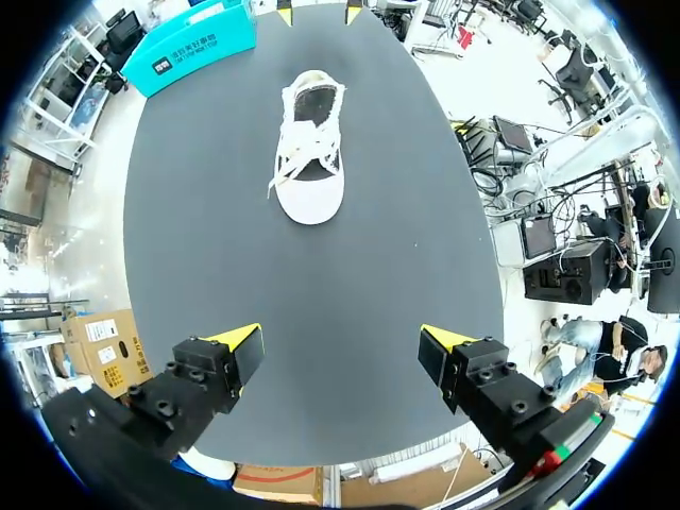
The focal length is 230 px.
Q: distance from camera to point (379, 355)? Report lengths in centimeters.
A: 30.9cm.
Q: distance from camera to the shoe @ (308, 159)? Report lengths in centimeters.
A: 24.9cm.
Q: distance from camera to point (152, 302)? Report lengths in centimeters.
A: 30.2cm.
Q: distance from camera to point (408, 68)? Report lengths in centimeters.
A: 35.1cm.
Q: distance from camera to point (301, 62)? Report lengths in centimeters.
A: 34.4cm.
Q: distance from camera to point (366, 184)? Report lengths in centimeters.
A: 32.6cm.
